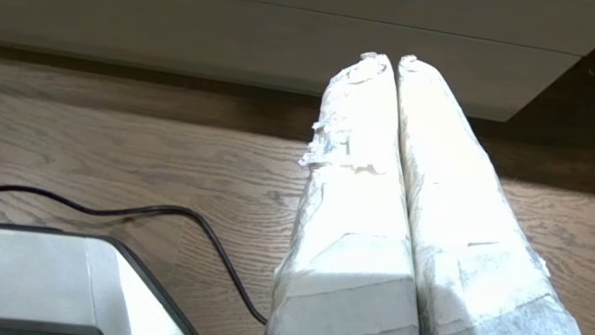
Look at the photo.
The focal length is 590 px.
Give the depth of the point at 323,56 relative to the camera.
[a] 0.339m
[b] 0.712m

b

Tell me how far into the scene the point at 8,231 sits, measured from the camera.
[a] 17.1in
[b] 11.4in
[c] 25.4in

c

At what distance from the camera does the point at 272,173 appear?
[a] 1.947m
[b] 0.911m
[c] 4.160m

b

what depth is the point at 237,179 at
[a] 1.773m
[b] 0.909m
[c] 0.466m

b

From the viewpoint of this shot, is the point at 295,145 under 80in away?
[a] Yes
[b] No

a

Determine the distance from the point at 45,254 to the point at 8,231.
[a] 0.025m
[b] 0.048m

b

